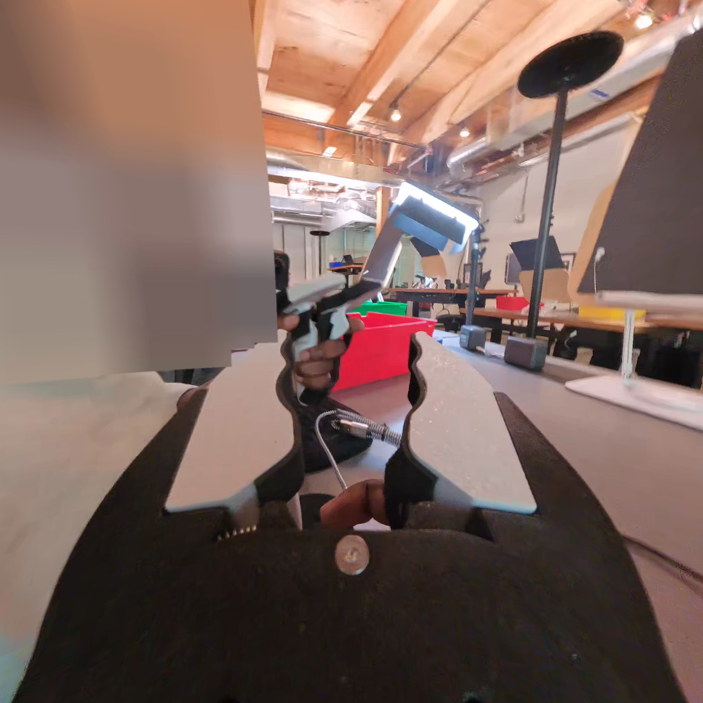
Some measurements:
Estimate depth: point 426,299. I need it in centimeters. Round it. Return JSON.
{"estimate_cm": 300}
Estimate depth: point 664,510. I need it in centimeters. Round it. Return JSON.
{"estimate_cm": 24}
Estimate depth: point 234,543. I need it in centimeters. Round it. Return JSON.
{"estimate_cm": 5}
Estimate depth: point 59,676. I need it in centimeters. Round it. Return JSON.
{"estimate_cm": 4}
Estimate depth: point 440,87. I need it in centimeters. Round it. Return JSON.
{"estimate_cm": 387}
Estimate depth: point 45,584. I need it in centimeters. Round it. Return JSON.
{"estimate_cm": 12}
